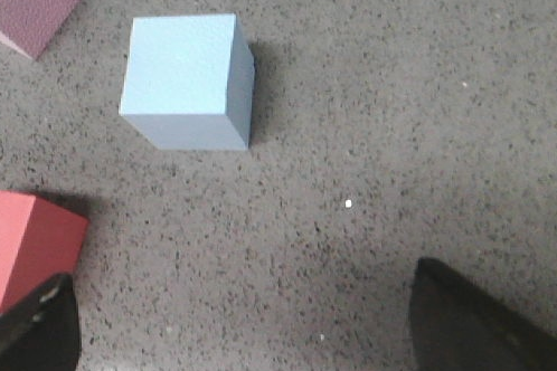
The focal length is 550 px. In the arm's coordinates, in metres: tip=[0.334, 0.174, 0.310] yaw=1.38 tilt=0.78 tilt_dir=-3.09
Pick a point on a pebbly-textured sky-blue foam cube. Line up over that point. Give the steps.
Pebbly-textured sky-blue foam cube: at (187, 97)
Going straight down, the gripper lands at: (340, 353)
Error right in the image ≈ -0.062 m
Error up in the image ≈ 0.125 m
Image right, in the arm's axes = (cos(yaw), sin(yaw)) = (cos(1.38), sin(1.38)) = (0.190, 0.982)
Image up, in the arm's axes = (-sin(yaw), cos(yaw)) = (-0.982, 0.190)
Move = error right × image right + error up × image up = -0.062 × (0.190, 0.982) + 0.125 × (-0.982, 0.190) = (-0.135, -0.037) m
New position = tip + move = (0.334, 0.174) + (-0.135, -0.037) = (0.199, 0.137) m
Distance to move = √((-0.135)² + (-0.037)²) = 0.140 m
Lined up already (within 0.02 m)? 0.140 ≥ 0.02, so no
